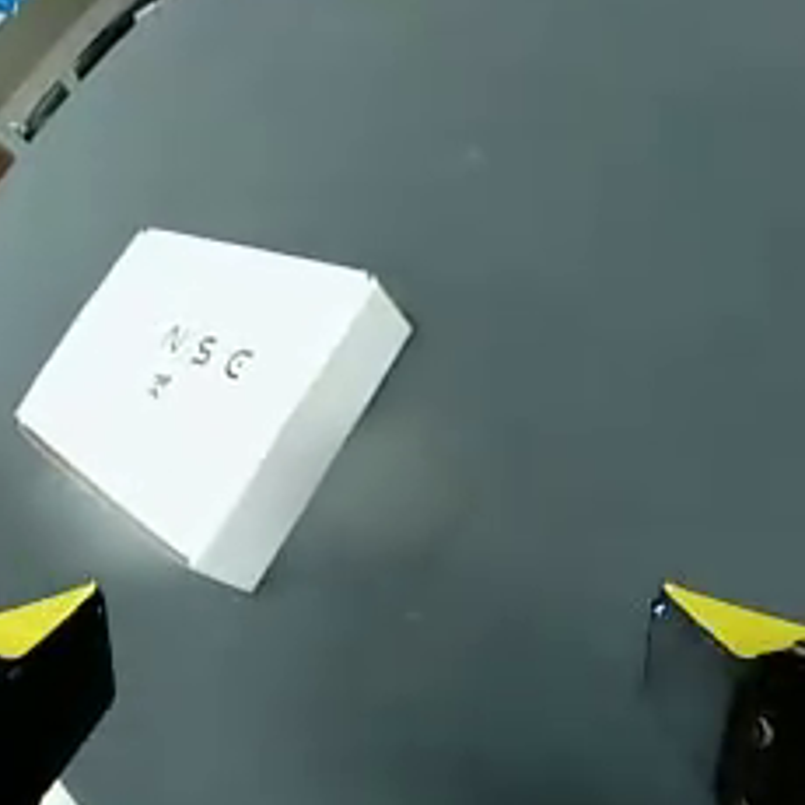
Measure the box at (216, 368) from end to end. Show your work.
True size: about 13.9 cm
Endpoints: (127, 513), (285, 257)
Size in pixels = sqrt((285 - 127)^2 + (513 - 257)^2) = 301 px
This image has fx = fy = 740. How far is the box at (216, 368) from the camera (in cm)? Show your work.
Distance from the camera = focal length * true size / size in pixels = 740 * 13.9 / 301 = 34.2 cm
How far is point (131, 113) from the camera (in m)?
0.680
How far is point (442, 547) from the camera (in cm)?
27.1
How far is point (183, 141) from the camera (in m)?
0.578
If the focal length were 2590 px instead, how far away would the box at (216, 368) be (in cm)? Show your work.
Distance from the camera = focal length * true size / size in pixels = 2590 * 13.9 / 301 = 119.6 cm
